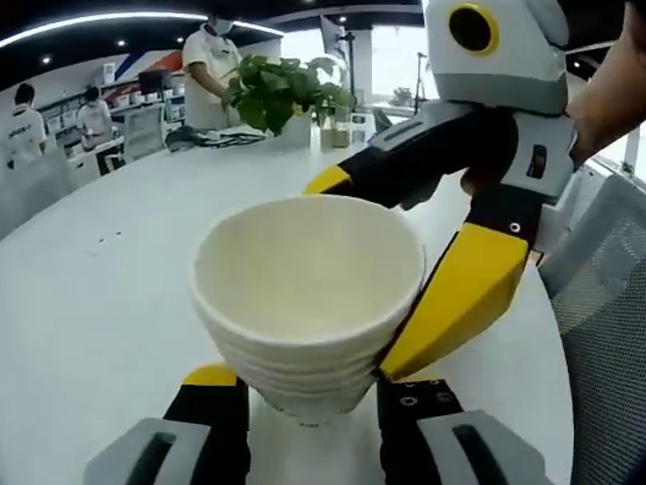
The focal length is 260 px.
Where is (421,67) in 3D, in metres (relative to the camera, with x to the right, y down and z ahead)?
(1.204, -2.056, 2.409)

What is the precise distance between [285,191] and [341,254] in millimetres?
362

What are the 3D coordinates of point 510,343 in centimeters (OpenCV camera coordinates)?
(16.9, 9.0, 17.4)

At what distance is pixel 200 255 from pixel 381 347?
0.194ft

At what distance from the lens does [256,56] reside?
25.79 inches

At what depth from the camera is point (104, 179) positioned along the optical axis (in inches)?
25.42

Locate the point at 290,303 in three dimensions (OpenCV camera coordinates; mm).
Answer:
(-13, 25, 105)

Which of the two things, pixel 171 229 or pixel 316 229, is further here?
pixel 171 229

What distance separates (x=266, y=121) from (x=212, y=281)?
70.3 cm

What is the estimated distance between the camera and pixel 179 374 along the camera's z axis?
0.16 m

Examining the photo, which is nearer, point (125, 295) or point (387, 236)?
point (387, 236)

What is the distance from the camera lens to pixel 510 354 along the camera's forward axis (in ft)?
0.54

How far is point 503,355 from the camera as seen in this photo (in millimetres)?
165

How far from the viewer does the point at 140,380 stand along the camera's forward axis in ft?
0.47

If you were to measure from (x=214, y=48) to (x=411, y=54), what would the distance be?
4666 millimetres

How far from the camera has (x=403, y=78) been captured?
168.84 inches

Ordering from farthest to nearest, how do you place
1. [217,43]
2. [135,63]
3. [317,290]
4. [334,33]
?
1. [135,63]
2. [334,33]
3. [217,43]
4. [317,290]

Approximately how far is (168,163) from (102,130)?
3192 mm

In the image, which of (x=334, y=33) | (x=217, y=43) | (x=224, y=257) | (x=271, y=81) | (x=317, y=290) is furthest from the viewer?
(x=334, y=33)

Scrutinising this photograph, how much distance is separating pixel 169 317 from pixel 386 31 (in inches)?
233.83

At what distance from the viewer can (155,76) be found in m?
2.62

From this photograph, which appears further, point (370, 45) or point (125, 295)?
point (370, 45)

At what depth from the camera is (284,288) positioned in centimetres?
10.3
